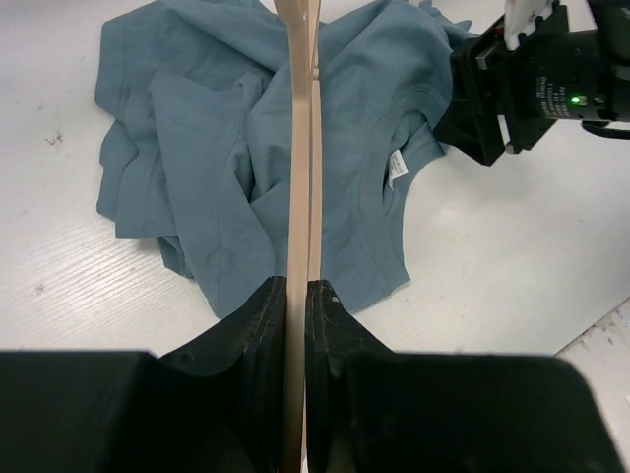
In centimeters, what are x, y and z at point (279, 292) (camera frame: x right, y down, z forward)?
(-1.0, 1.6, 12.4)

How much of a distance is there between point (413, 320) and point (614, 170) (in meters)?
0.314

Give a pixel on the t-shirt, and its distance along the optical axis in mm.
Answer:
[197, 147], 336 mm

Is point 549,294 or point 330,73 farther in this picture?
point 549,294

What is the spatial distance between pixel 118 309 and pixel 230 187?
0.143 m

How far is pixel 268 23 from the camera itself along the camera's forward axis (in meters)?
0.386

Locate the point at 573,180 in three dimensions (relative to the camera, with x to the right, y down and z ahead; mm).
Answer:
(300, -70, 435)

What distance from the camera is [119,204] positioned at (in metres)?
0.324

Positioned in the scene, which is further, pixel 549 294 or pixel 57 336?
pixel 549 294

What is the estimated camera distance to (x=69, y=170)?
349mm

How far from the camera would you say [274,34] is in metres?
0.380

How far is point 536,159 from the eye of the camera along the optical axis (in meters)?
0.434

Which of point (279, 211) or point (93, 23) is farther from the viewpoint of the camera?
point (93, 23)

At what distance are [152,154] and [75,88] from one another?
0.114 m

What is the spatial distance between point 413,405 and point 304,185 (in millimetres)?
117

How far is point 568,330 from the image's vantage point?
1.273 ft

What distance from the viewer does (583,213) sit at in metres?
0.426

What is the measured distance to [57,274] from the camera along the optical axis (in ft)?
1.073
